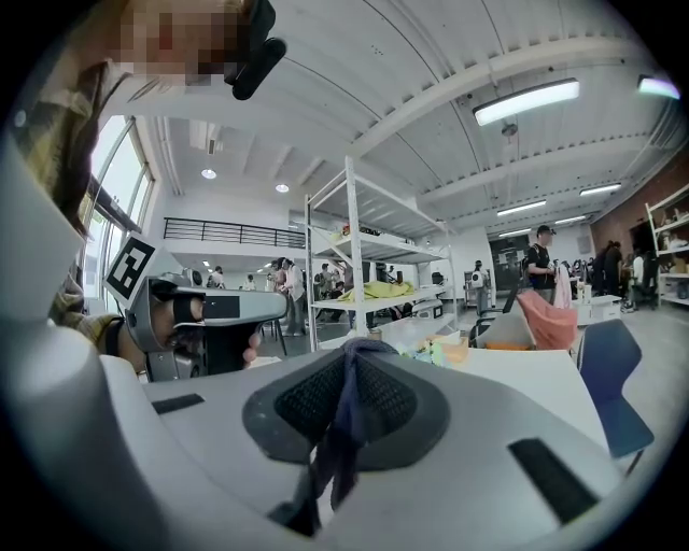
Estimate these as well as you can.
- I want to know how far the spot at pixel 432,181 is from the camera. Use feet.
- Roughly 9 ft from the viewpoint.
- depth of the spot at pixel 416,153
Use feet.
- Estimated at 6 ft.
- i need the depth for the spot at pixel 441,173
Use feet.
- 8 ft or so.
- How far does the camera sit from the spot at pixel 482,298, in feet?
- It's 12 ft away.
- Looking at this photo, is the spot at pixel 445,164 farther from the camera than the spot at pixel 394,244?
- Yes
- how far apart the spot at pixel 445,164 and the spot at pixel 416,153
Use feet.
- Somewhere around 2 ft.
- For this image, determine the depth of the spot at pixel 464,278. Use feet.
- It's roughly 16 ft from the lens.
